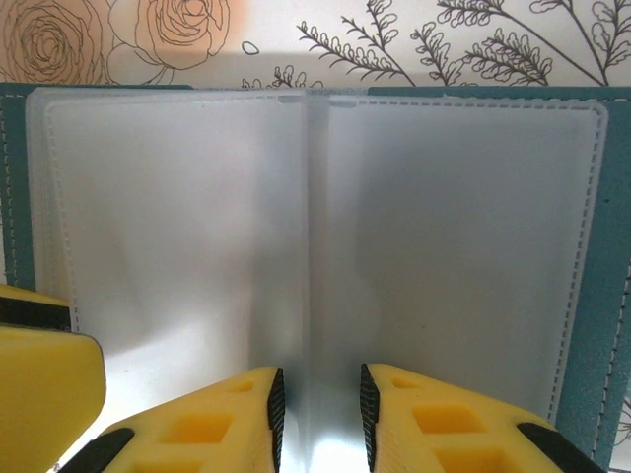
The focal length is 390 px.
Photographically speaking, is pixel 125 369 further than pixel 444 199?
Yes

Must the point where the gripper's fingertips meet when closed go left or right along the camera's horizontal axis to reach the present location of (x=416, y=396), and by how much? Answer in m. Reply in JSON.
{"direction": "right", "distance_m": 0.017}

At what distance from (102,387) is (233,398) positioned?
2.6cm

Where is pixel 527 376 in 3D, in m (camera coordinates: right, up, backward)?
(0.045, -0.030, -0.081)

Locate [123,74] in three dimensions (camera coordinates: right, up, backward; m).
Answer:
(-0.052, 0.043, -0.102)

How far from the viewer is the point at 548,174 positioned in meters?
0.073

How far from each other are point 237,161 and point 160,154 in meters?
0.019

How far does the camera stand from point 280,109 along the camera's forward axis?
3.18 inches

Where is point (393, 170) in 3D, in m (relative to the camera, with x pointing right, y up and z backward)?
(0.015, 0.013, -0.079)

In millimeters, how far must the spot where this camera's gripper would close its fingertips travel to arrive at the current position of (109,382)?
57

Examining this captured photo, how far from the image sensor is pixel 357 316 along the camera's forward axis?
8.6 centimetres

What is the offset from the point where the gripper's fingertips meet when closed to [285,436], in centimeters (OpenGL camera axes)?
(-0.9, -1.4, -0.1)

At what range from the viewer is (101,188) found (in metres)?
0.093

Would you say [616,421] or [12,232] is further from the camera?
[12,232]

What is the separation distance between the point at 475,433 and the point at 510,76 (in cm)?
7.1

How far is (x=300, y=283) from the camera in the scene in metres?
0.086

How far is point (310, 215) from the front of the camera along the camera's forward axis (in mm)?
83

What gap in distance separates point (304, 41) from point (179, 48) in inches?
1.29

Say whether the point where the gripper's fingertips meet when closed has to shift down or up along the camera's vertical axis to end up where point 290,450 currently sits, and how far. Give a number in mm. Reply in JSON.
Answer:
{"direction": "down", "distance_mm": 18}

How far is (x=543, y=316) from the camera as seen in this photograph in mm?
78

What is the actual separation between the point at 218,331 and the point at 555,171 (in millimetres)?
80

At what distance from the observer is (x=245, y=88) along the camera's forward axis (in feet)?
0.310

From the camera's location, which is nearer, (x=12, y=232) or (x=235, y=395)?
(x=235, y=395)

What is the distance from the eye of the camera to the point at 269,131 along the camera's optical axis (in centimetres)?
8.2
